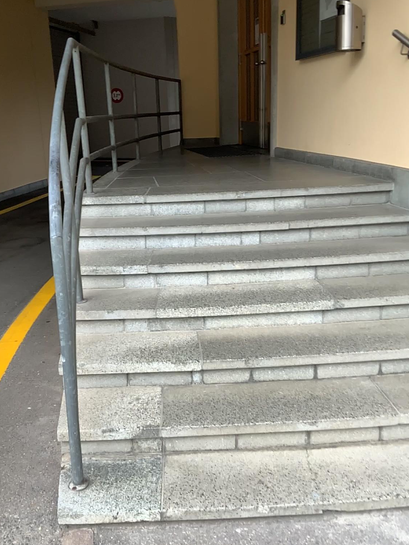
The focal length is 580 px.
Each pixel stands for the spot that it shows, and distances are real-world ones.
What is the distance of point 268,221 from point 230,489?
5.97ft

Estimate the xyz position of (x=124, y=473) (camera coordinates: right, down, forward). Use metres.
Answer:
(-0.31, 0.79, 2.25)

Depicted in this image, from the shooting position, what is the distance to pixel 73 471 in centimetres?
215

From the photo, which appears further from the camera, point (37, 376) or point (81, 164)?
point (81, 164)

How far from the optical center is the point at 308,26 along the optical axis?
4.86 meters

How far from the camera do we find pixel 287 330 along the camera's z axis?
2854 millimetres

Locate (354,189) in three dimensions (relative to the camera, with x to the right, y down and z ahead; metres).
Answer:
(1.04, -0.57, 3.99)

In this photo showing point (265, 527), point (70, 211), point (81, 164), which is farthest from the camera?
point (81, 164)

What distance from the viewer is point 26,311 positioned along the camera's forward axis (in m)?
4.20

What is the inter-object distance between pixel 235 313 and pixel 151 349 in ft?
1.59

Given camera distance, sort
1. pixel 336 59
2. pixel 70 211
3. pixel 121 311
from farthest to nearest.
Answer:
pixel 336 59, pixel 70 211, pixel 121 311

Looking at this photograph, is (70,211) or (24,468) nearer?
(24,468)

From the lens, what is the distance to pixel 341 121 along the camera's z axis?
4.49 meters

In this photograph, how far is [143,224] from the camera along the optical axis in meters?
3.50

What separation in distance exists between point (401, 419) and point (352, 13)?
9.95ft

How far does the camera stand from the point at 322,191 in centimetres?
396

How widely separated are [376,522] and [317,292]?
1275mm

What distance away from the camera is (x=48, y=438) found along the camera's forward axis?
2677mm

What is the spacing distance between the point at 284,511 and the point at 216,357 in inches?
32.1

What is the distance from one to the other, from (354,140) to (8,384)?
2.95 meters

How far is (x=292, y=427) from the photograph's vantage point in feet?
7.84

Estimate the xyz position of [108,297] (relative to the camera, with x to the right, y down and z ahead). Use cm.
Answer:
(-51, 13, 303)
